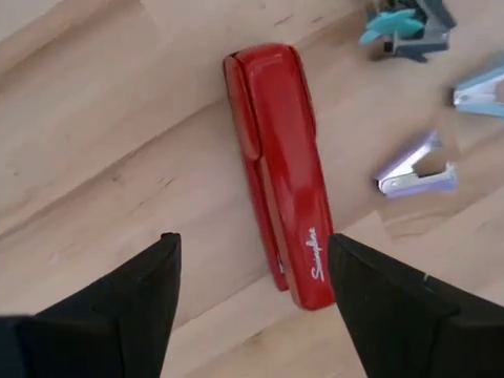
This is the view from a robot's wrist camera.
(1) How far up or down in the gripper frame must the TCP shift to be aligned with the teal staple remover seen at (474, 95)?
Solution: 4 cm up
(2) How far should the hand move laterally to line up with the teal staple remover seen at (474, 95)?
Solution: 17 cm right
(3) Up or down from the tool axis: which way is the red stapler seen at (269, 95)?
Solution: up
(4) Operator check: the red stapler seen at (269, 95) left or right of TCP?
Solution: right
